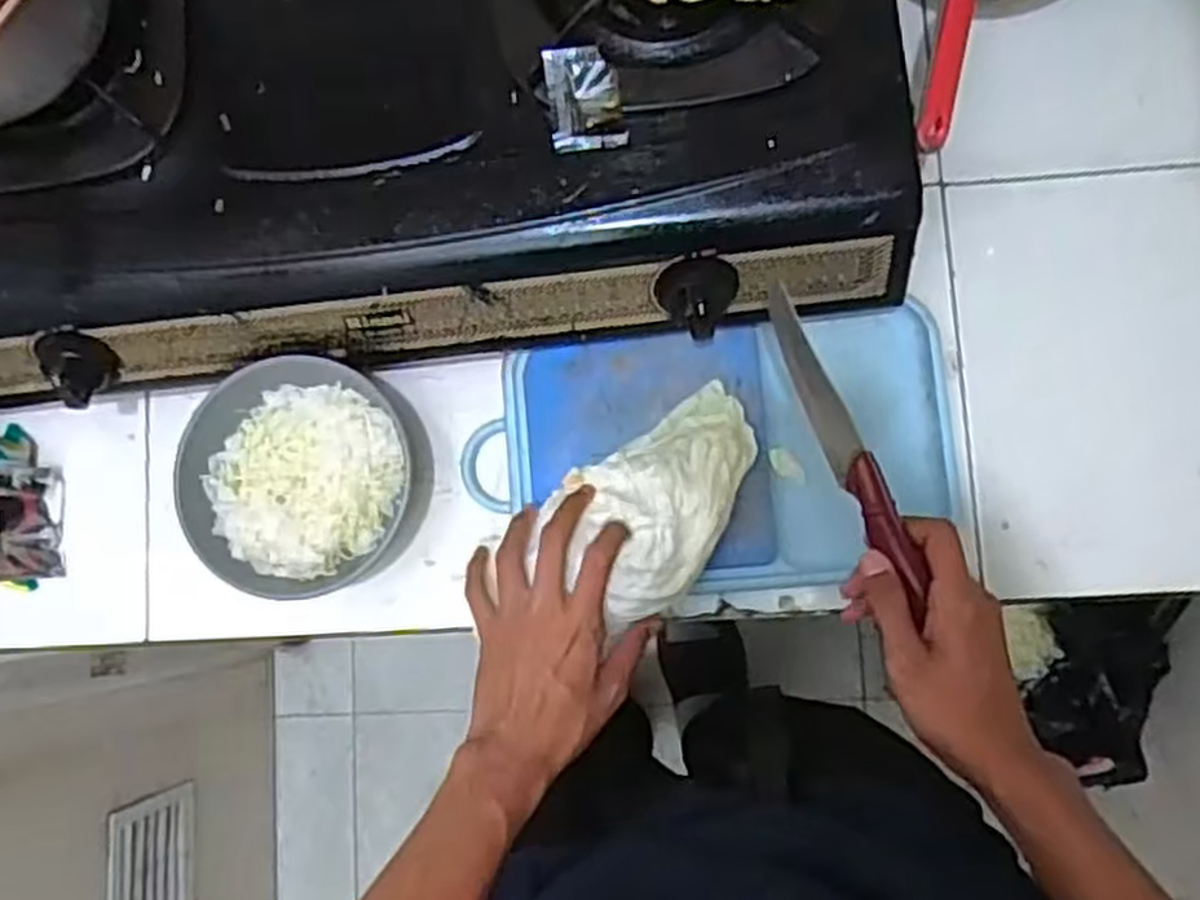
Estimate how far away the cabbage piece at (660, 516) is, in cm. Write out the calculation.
Opposite edges: (727, 390), (568, 590)
True size across the line of sight ≈ 16.6 cm
Size in the image = sqrt((727 - 568)^2 + (590 - 390)^2) = 256 px
Focal length ≈ 960 px
Depth = focal length * true size / size in the image = 960 * 16.6 / 256 = 62.3 cm
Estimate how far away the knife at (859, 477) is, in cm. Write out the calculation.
Opposite edges: (769, 301), (926, 610)
True size across the line of sight ≈ 20.2 cm
Size in the image = sqrt((926 - 769)^2 + (610 - 301)^2) = 347 px
Depth = focal length * true size / size in the image = 960 * 20.2 / 347 = 55.9 cm
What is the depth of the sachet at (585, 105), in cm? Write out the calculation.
Opposite edges: (585, 46), (585, 151)
True size across the line of sight ≈ 6.4 cm
Size in the image = 151 - 46 = 105 px
Depth = focal length * true size / size in the image = 960 * 6.4 / 105 = 58.5 cm
